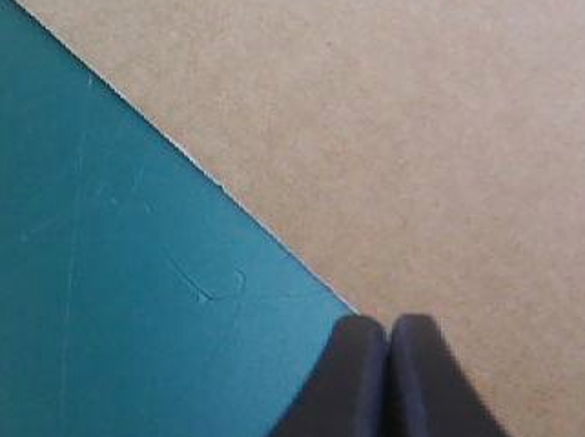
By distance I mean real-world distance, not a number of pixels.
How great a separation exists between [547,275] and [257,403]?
7.4 centimetres

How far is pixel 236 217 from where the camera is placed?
0.743ft

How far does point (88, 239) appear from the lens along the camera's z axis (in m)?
0.23

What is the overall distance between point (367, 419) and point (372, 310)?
0.399ft

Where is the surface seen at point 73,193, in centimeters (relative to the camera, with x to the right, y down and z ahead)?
(-5.5, -0.7, 23.6)

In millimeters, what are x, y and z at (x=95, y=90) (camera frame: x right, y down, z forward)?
(-51, -34, 240)

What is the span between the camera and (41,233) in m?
0.24

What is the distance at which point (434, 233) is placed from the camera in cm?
21.4

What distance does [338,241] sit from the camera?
0.22 meters

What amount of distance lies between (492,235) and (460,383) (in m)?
0.12

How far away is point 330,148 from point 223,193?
3.0cm

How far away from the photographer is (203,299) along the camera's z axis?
225mm

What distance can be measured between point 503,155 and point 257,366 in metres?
0.08

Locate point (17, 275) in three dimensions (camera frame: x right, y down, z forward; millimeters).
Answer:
(-68, 14, 235)

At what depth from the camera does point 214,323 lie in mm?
223

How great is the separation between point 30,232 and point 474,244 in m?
0.11

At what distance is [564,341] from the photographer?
20.4cm

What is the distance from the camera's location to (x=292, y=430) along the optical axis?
91mm
